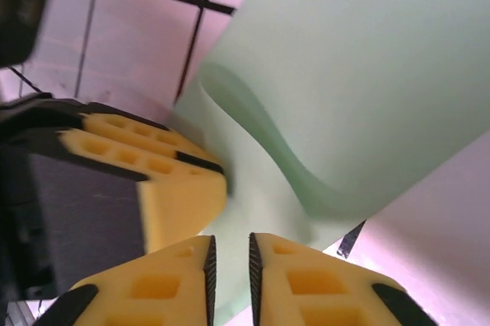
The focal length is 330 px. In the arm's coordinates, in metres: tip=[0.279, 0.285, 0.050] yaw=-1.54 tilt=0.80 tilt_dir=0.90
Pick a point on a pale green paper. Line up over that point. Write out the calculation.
Pale green paper: pixel (344, 82)
Spot straight below the gripper: (298, 221)
Offset right in the image ≈ 0.020 m
Offset up in the image ≈ 0.050 m
Image right, in the arm's axes = (cos(yaw), sin(yaw)) = (cos(-1.54), sin(-1.54)) = (0.031, -1.000)
Image up, in the arm's axes = (-sin(yaw), cos(yaw)) = (1.000, 0.031)
Move = offset right × image right + offset up × image up = 0.020 × (0.031, -1.000) + 0.050 × (1.000, 0.031) = (0.051, -0.018) m
Target = tip + move = (0.279, 0.285) + (0.051, -0.018) = (0.330, 0.267) m
Distance to move = √(0.051² + (-0.018)²) = 0.054 m
Lined up already (within 0.02 m)? 0.054 ≥ 0.02, so no
